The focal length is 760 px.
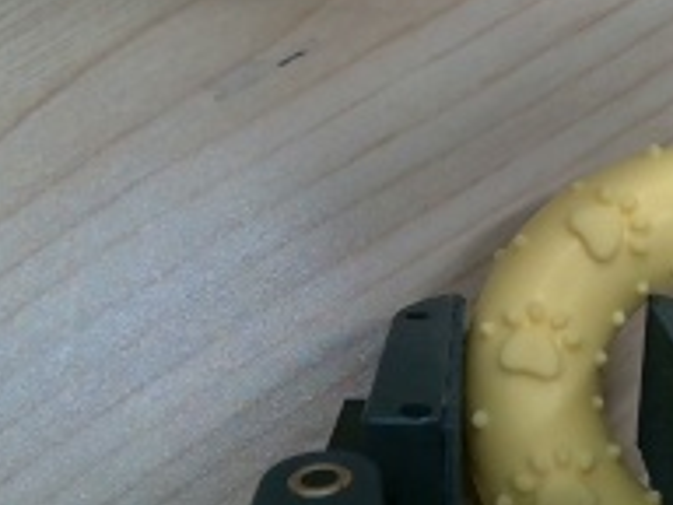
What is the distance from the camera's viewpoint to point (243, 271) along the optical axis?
124 mm

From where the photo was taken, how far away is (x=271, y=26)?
0.451 ft

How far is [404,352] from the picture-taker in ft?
0.273

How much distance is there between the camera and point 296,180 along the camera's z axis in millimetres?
128

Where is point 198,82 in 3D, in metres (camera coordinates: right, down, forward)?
(-0.022, -0.028, 0.136)

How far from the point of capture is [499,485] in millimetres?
80

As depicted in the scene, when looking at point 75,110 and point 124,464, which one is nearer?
point 124,464

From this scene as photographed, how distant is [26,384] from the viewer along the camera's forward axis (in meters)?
0.123

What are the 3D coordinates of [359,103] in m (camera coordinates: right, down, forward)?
(0.004, -0.025, 0.131)

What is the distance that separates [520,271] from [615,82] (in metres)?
0.056

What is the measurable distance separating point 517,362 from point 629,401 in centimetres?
2.3

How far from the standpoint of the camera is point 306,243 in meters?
0.124

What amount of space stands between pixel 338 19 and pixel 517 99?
0.034 m

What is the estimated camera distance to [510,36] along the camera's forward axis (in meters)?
0.131

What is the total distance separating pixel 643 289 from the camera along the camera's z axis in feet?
0.281

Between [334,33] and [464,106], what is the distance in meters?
0.026

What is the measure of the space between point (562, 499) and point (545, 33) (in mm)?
84

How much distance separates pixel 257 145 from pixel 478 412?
0.065 m

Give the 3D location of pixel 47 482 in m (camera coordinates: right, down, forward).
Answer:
(-0.041, 0.034, 0.118)
